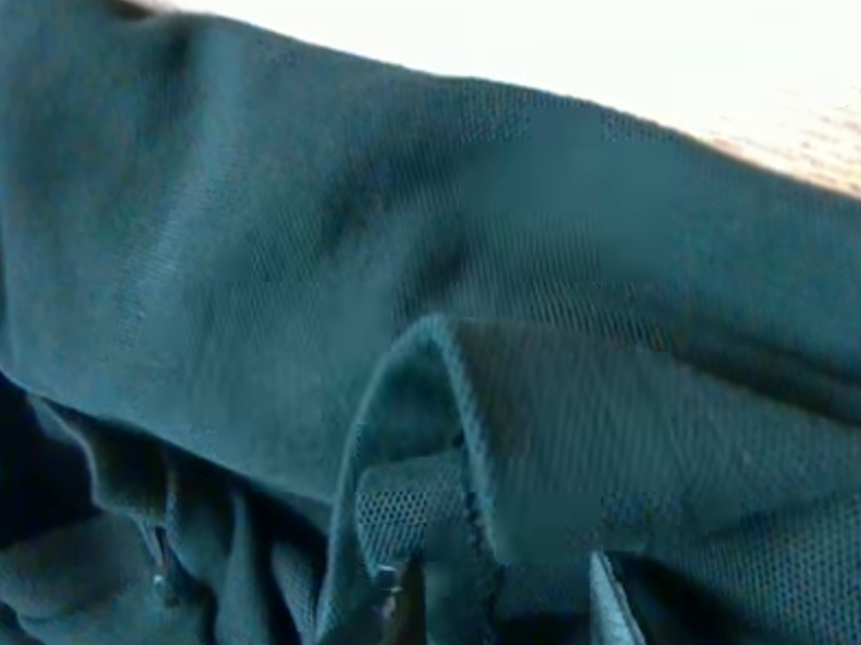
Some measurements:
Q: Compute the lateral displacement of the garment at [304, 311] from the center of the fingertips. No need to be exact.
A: 35 mm to the left.
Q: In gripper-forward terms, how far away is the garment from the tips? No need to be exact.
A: 32 mm.
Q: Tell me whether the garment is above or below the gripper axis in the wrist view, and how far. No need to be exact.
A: 26 mm up.
